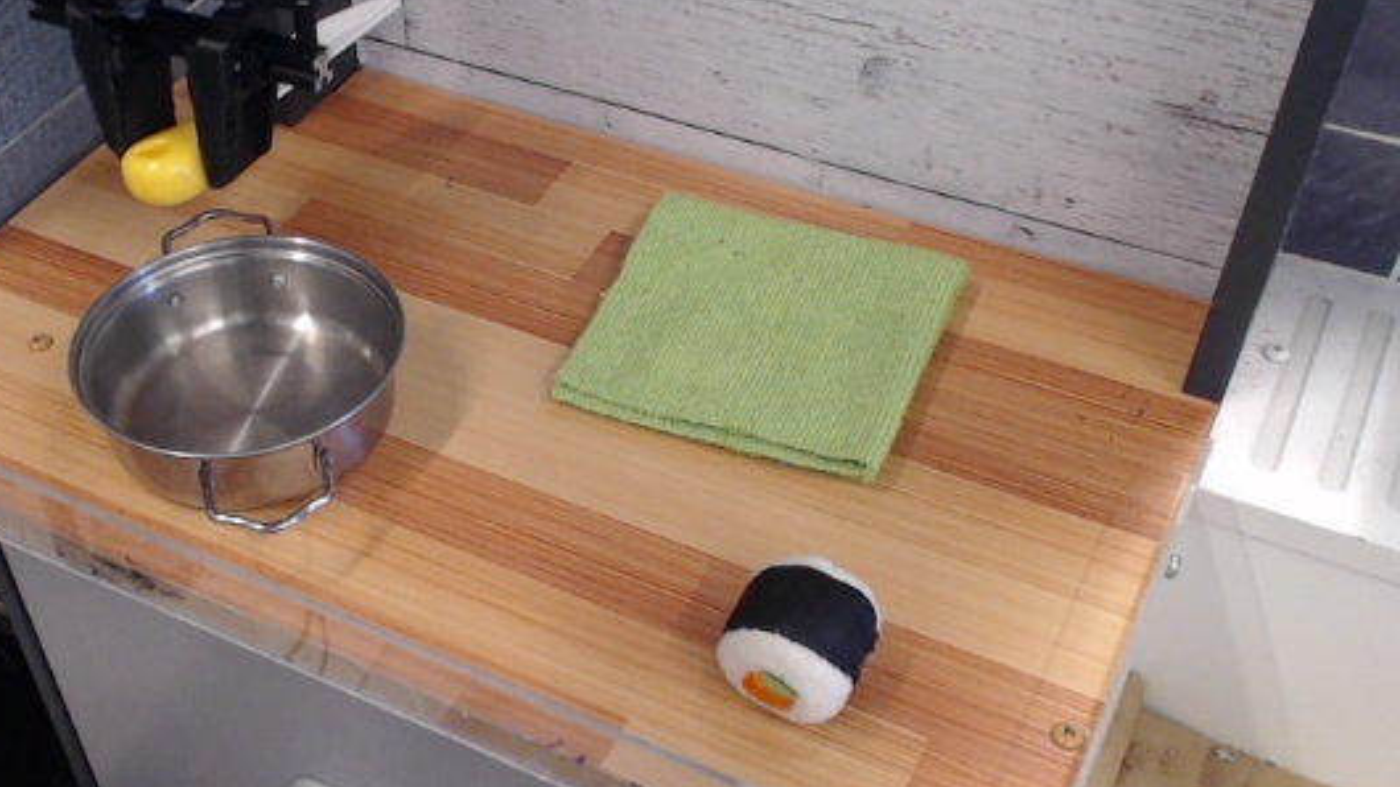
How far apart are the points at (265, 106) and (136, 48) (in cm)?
4.3
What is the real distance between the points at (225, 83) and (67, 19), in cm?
5.5
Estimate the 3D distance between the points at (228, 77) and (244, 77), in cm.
0.6
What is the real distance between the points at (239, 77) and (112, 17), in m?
0.046
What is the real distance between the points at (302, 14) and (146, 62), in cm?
7.2
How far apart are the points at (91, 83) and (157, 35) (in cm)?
2.8
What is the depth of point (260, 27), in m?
0.470
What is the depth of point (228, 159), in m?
0.487
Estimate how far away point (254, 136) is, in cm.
50.3
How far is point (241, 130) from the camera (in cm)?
48.1
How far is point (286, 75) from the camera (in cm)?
46.7
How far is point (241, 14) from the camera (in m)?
0.465
